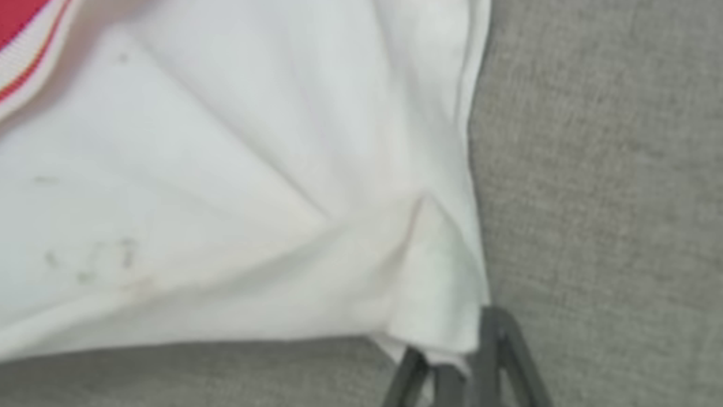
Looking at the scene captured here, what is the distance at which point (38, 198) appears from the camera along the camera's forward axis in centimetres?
16.4

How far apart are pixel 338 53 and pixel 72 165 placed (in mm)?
67

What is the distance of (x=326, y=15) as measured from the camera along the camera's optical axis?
0.540ft

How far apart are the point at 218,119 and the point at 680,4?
0.376 ft

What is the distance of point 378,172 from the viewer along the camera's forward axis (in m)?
0.15

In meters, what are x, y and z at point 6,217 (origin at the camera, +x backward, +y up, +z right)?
(-0.164, -0.004, -0.080)

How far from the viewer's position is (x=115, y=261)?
0.16 m

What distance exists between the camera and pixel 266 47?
0.17 meters

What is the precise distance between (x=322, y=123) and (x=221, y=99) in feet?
0.09

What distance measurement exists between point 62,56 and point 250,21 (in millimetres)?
46

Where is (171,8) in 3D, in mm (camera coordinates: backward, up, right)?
(-177, 47, -45)

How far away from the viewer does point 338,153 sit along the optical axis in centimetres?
15.1

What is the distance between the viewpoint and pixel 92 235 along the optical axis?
15.9 centimetres

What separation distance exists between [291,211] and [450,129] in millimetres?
40

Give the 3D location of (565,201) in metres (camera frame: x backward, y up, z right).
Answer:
(-0.142, 0.001, 0.045)

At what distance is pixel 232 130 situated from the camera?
16.2 centimetres

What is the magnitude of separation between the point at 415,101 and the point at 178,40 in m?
0.06

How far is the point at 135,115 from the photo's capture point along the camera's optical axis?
16.8 cm
